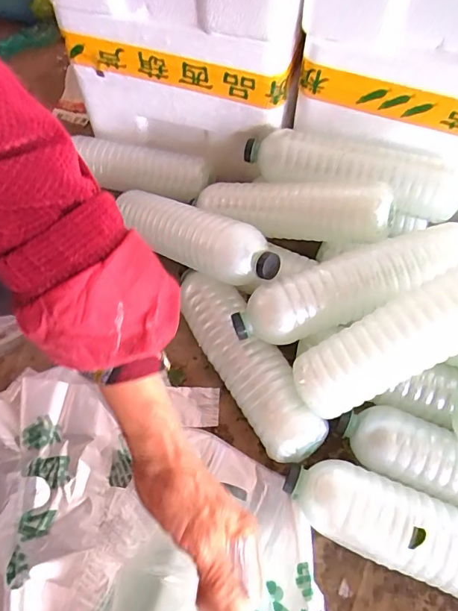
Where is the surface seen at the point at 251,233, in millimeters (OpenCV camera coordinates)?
(24, -77, 476)

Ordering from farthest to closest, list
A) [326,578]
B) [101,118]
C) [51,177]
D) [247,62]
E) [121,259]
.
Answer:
[101,118]
[247,62]
[326,578]
[121,259]
[51,177]

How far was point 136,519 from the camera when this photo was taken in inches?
17.61

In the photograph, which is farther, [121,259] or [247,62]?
[247,62]

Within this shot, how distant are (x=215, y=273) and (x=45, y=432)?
258mm

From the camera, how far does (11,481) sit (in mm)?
451

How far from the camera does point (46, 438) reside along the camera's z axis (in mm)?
486

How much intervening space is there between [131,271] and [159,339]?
1.74 inches

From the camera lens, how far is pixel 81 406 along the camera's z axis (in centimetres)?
51.4

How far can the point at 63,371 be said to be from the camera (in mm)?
539

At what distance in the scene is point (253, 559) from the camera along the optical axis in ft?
0.91

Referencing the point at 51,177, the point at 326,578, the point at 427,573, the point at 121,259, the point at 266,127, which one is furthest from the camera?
the point at 266,127

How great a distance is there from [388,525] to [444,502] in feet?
0.25

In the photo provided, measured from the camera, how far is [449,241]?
46.8 centimetres

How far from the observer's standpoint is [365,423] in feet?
1.52

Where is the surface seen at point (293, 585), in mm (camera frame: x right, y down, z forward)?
(59, 257, 409)

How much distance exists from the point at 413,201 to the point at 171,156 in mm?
327

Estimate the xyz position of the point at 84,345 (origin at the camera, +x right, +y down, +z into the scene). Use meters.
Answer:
(-0.085, 0.024, 0.262)

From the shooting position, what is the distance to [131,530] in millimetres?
443

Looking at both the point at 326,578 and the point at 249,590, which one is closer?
the point at 249,590

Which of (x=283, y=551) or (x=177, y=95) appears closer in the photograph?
(x=283, y=551)

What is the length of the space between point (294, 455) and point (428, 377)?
0.550 ft

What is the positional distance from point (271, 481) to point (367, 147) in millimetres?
407
